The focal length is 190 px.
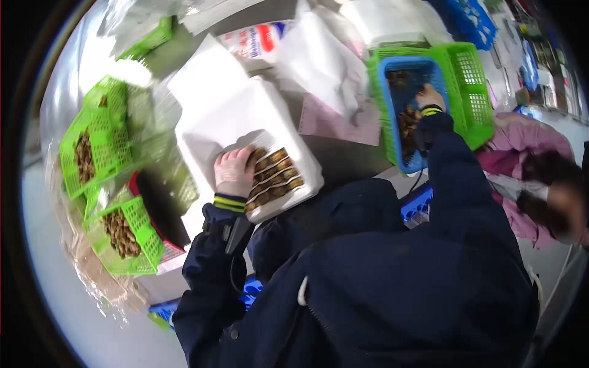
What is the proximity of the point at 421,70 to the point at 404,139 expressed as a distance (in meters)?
0.225

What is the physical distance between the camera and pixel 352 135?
509 millimetres

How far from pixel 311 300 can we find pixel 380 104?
47.9 cm

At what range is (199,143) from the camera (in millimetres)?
361

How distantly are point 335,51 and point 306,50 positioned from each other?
7.4 centimetres

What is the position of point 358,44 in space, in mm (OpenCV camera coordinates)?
(134, -378, 395)

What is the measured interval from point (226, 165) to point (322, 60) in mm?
336

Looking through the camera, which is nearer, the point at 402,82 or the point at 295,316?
the point at 295,316

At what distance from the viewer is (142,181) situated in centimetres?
46.8

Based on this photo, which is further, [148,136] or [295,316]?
[148,136]

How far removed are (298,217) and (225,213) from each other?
0.162 metres

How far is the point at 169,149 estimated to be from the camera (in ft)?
1.429

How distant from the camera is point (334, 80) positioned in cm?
42.1

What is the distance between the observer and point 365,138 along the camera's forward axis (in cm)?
52.0

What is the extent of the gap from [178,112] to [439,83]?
0.749 m

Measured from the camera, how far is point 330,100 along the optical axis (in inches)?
17.65

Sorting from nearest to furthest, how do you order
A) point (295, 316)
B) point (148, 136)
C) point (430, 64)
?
point (295, 316) → point (430, 64) → point (148, 136)

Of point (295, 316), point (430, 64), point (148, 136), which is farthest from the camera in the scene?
point (148, 136)

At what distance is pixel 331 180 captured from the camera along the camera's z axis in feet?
1.842

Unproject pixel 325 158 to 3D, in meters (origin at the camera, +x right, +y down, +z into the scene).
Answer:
(0.048, -0.070, 0.524)

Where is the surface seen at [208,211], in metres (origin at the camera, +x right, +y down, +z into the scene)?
(-0.185, 0.051, 0.314)

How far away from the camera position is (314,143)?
1.638ft
